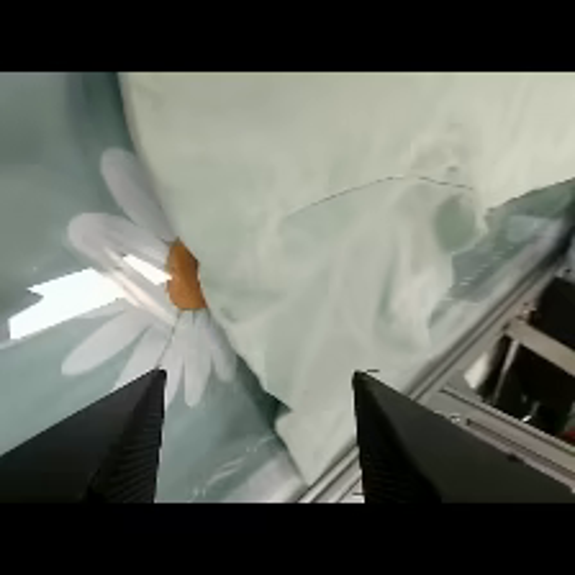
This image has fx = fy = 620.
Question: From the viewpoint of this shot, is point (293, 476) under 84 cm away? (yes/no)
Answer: Yes.

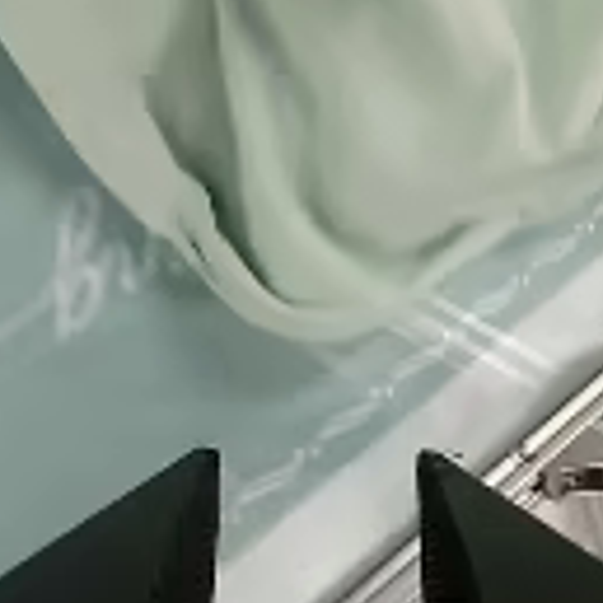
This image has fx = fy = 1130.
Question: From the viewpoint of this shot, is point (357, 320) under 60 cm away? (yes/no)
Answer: Yes.

